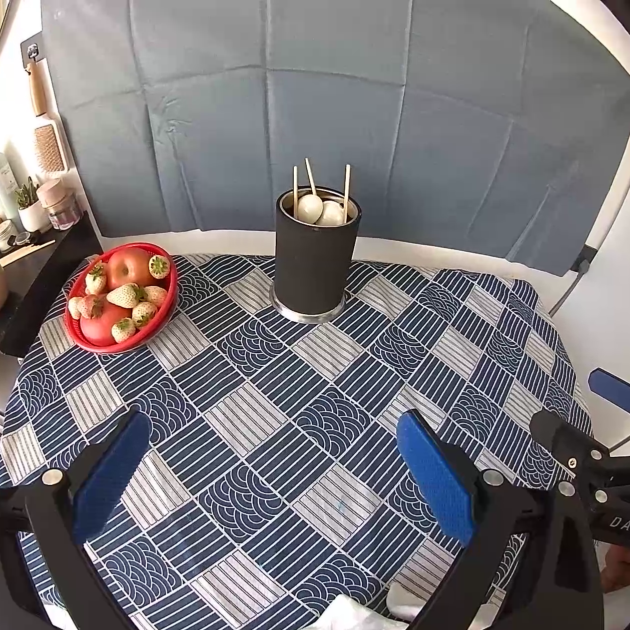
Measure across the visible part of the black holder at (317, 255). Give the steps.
Actual size ≈ 9.7 cm
Opposite edges: (275, 254), (350, 262)
Size in the image = √((350 − 275)² + (262 − 254)²) = 75 px
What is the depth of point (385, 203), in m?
0.495
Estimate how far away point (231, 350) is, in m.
0.417
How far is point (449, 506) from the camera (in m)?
0.067
